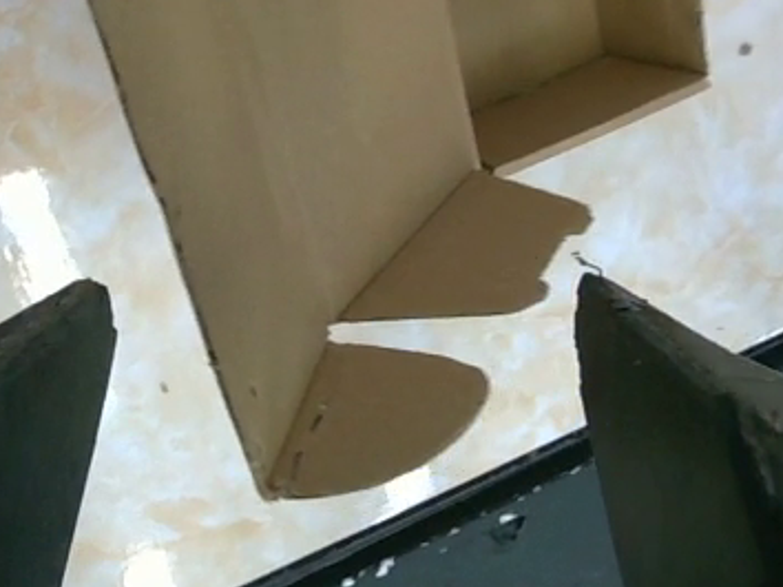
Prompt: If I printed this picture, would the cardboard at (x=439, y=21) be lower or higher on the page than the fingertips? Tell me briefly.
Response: The cardboard at (x=439, y=21) is higher in the picture.

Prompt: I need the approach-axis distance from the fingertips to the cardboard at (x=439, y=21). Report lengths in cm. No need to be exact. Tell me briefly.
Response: Approximately 14 centimeters.

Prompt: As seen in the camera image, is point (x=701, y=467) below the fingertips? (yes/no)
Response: Yes.

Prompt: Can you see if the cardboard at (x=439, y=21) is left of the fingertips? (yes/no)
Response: no

